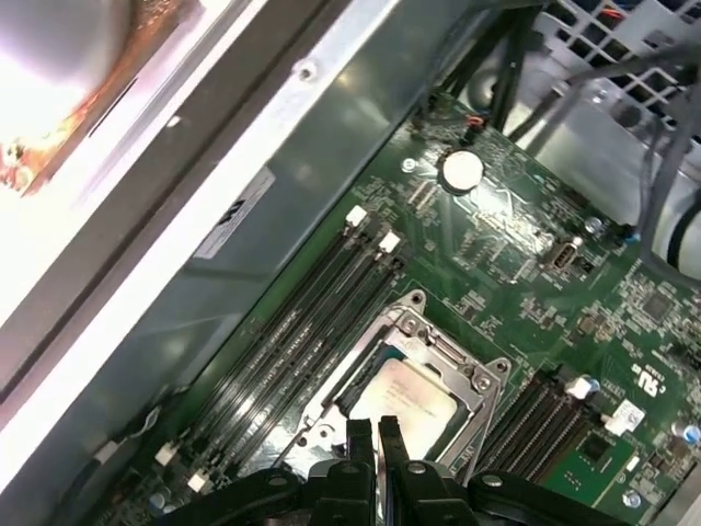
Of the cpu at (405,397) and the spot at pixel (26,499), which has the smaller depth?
the spot at pixel (26,499)
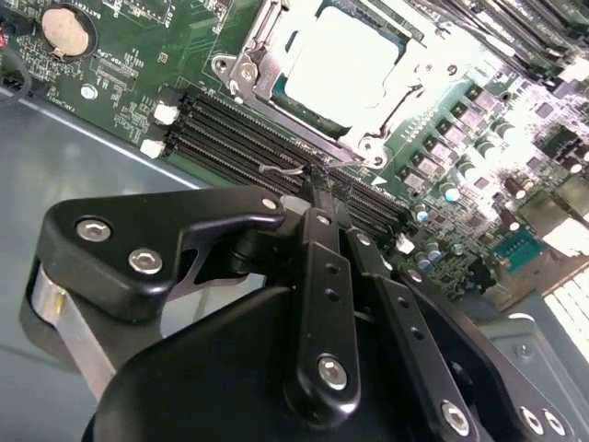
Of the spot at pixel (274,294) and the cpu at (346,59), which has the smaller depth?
the spot at pixel (274,294)
